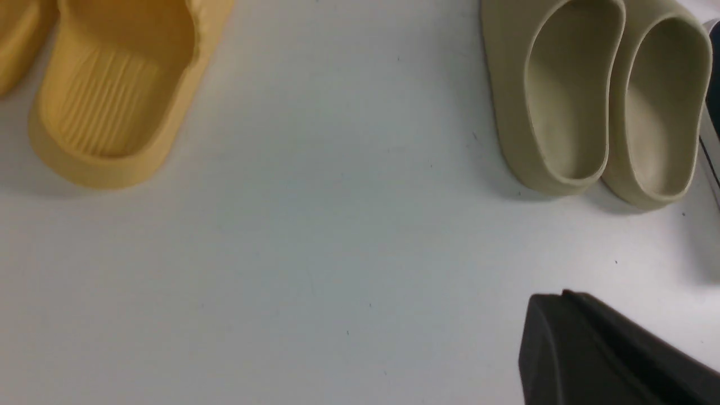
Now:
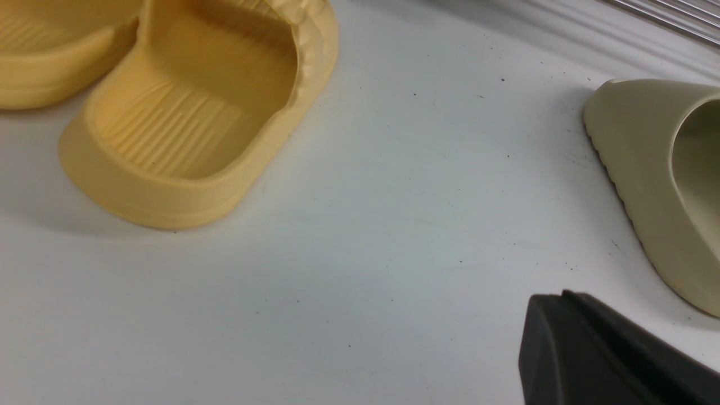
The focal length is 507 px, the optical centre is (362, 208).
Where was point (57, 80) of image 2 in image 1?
[10, 69]
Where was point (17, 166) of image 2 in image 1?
[2, 144]
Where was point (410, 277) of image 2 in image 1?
[301, 189]
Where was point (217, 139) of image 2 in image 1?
[143, 99]
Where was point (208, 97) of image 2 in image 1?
[129, 56]
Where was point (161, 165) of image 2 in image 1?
[104, 133]
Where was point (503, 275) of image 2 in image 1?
[374, 177]
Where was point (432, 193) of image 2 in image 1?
[324, 111]
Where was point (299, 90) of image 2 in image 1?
[200, 46]
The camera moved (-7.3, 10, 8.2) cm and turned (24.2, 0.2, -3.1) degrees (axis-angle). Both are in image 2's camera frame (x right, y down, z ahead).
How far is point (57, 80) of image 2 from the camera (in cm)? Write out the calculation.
Same point in image 1: (10, 69)
Lens distortion: small
Without the rotation = (10, 69) rotated by (-24.2, -0.2, 3.1) degrees = (21, 269)
Disparity in y = 269 - 80 = 189 px
Pixels from centre = 269 - 208 = 61 px
Depth = (focal length * move down - pixels from centre * move ahead) / disparity = (507 * 10 - 61 * 8.2) / 189 = (5070 - 500.2) / 189 = 4569.8 / 189 = 24.2 cm
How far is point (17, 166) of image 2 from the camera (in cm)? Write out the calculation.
Same point in image 1: (2, 144)
Lens distortion: small
Without the rotation = (2, 144) rotated by (-24.2, -0.2, 3.1) degrees = (-13, 342)
Disparity in y = 342 - 166 = 176 px
Pixels from centre = 342 - 208 = 134 px
Depth = (focal length * move down - pixels from centre * move ahead) / disparity = (507 * 10 - 134 * 8.2) / 176 = (5070 - 1098.8) / 176 = 3971.2 / 176 = 22.6 cm
